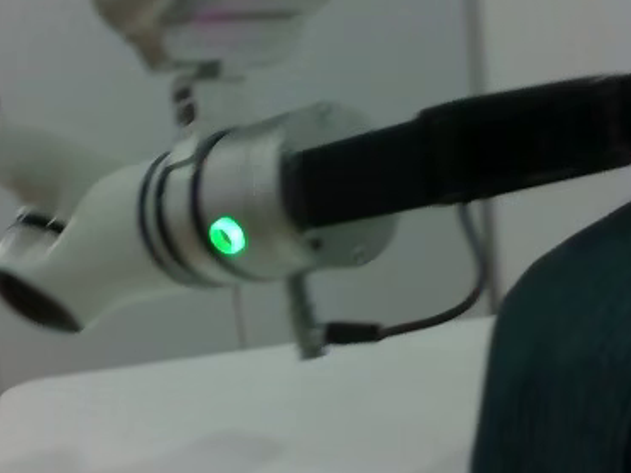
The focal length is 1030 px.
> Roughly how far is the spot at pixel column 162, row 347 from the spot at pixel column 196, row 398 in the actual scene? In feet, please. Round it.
about 3 feet
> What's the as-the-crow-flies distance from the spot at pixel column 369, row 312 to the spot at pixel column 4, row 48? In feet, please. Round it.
about 2 feet
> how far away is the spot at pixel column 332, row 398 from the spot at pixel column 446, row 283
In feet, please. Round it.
about 3 feet
